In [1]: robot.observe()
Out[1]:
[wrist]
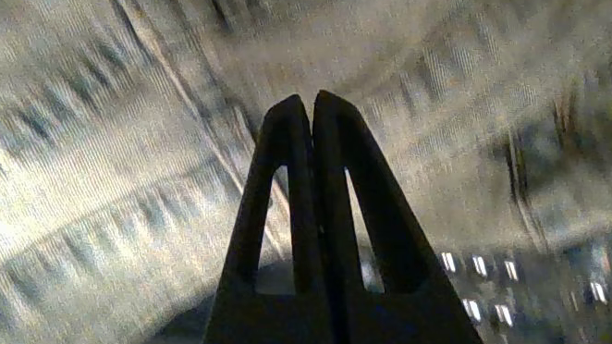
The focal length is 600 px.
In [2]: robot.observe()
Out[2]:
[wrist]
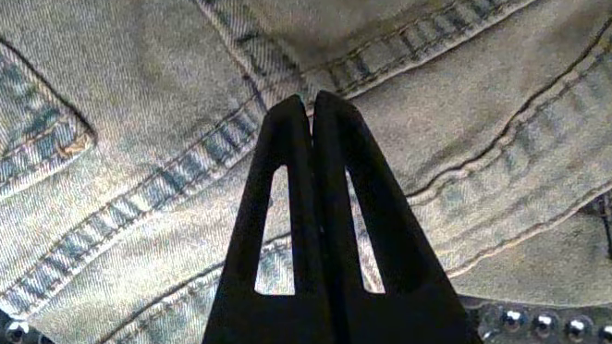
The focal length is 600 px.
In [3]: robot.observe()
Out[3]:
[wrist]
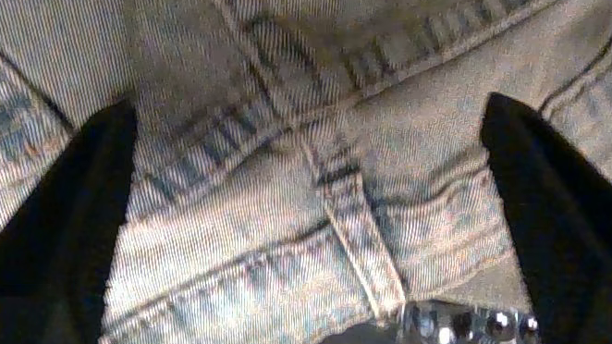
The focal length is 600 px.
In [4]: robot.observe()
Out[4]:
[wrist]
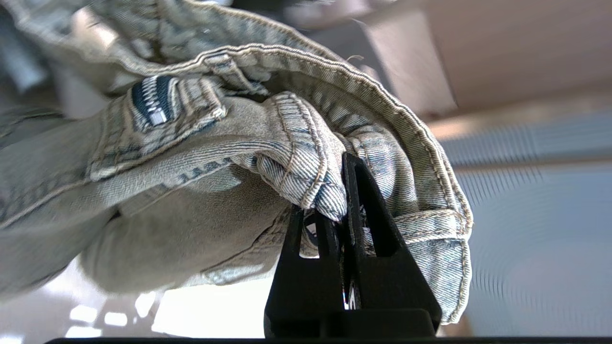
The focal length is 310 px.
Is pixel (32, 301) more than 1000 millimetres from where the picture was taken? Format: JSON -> {"result": false}
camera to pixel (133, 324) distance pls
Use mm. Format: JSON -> {"result_mm": 575}
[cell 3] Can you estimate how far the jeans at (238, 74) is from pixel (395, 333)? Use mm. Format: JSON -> {"result_mm": 110}
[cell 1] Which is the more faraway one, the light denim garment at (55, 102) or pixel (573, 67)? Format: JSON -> {"result": "pixel (573, 67)"}
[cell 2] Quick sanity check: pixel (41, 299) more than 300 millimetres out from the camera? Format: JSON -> {"result": false}
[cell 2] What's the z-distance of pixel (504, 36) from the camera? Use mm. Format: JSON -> {"result_mm": 171}
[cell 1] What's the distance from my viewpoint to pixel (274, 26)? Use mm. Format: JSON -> {"result_mm": 147}
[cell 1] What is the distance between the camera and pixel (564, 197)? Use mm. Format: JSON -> {"result_mm": 180}
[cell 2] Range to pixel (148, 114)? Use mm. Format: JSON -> {"result_mm": 152}
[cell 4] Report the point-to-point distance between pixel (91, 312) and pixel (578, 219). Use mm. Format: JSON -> {"result_mm": 960}
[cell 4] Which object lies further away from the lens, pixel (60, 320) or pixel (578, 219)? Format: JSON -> {"result": "pixel (578, 219)"}
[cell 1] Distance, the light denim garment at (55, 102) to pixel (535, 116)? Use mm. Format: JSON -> {"result_mm": 136}
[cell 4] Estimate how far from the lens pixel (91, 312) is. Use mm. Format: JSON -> {"result_mm": 541}
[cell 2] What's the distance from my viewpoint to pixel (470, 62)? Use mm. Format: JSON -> {"result_mm": 168}
